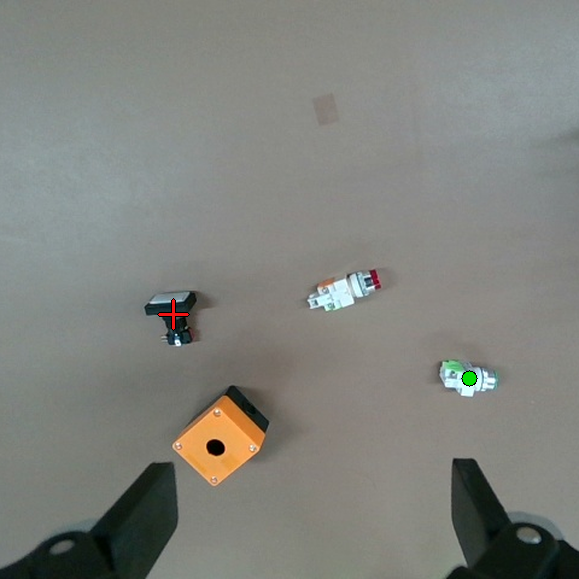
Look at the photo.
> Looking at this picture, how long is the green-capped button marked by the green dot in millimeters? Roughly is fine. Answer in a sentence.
It's 70 millimeters long.
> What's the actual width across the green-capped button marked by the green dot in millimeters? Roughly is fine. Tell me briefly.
About 38 millimeters.
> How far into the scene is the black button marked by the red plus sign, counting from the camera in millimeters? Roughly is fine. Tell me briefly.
Roughly 529 millimeters.
